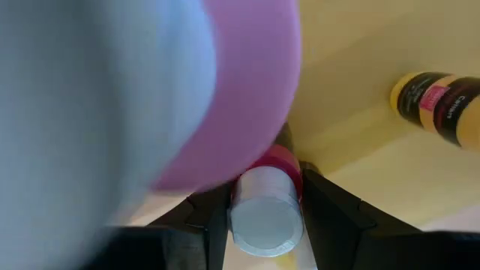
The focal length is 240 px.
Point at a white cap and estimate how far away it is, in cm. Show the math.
Pixel: (265, 214)
Endpoints: (231, 218), (298, 206)
Size in pixels = sqrt((298 - 231)^2 + (218 - 206)^2) = 68 px
Real size: about 2.3 cm
Depth = focal length * real size / size in pixels = 240 * 2.3 / 68 = 8.1 cm
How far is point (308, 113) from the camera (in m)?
0.175
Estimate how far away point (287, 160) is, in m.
0.099
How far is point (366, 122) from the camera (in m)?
0.174
